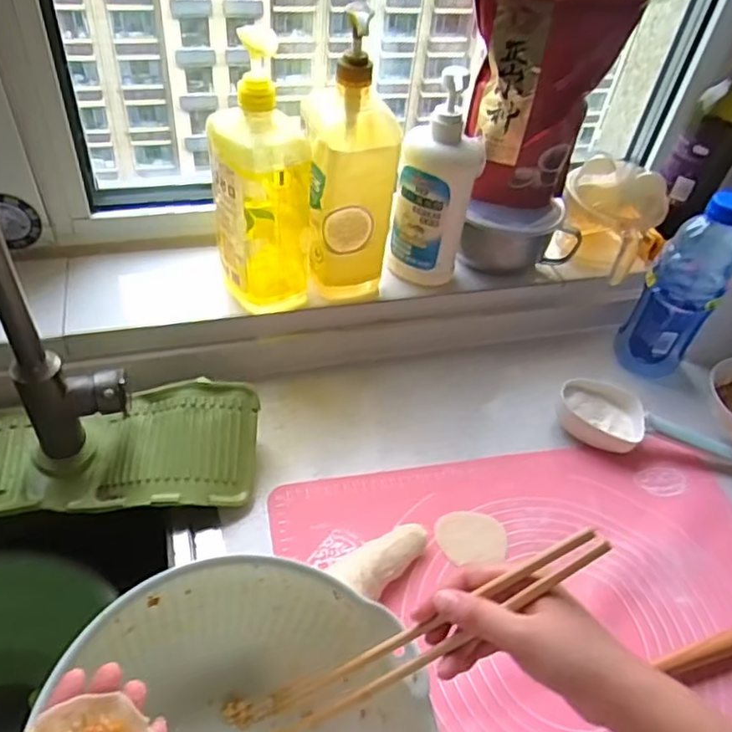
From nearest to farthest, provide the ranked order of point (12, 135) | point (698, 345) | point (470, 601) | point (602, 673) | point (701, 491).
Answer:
1. point (602, 673)
2. point (470, 601)
3. point (12, 135)
4. point (701, 491)
5. point (698, 345)

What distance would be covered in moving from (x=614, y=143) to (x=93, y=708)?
1046mm

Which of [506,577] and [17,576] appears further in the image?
[17,576]

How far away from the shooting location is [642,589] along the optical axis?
62.4 cm

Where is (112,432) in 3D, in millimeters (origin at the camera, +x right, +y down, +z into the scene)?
(-262, 69, 655)

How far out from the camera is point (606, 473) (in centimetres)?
71.5

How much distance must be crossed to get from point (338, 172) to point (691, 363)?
52.8 centimetres

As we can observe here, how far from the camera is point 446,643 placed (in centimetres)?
42.7

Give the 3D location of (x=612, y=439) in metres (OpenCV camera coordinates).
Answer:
(0.276, 0.082, 0.713)

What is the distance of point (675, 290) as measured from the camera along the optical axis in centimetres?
73.9

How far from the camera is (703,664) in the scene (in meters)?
0.573

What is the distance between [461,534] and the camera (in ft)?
2.090

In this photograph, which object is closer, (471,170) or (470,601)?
(470,601)

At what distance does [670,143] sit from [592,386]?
1.159ft

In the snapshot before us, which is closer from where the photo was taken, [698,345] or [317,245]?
[317,245]

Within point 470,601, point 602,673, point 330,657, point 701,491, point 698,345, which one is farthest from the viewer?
point 698,345

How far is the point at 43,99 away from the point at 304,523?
0.498 m

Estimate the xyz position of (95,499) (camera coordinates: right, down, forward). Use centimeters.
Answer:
(-26.6, 13.0, 62.4)

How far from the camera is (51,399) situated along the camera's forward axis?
0.584m

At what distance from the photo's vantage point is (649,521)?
0.677 meters

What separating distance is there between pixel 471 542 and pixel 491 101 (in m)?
0.469

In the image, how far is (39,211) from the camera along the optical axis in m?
0.701

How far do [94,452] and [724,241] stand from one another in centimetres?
74.2
